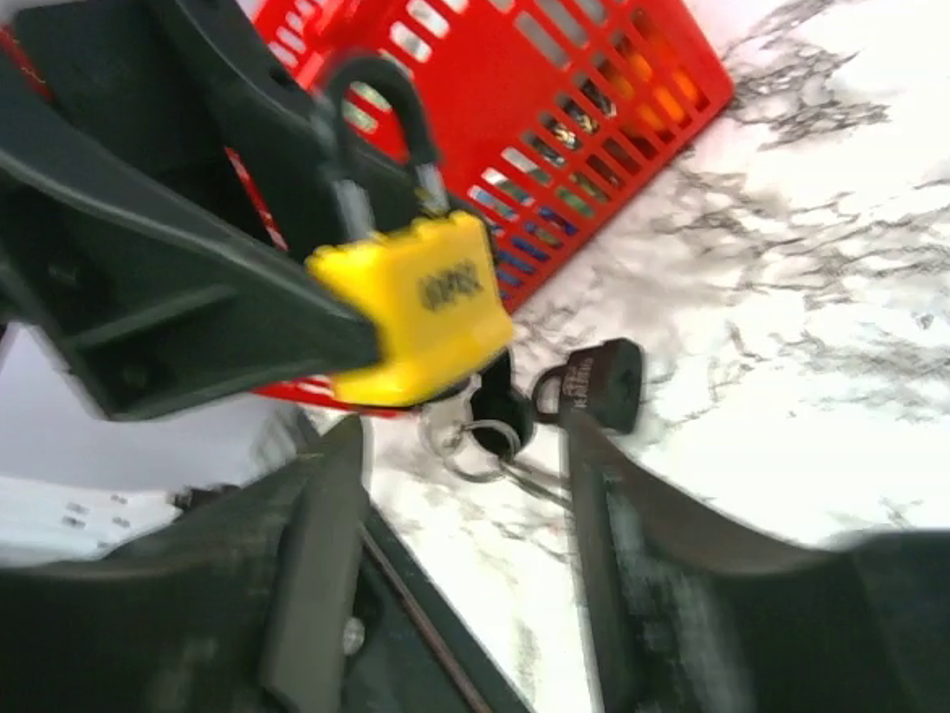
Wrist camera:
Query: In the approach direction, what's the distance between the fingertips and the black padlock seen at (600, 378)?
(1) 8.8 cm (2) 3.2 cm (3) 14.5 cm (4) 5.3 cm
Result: 3
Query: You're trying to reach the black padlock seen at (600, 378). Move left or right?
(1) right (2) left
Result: 1
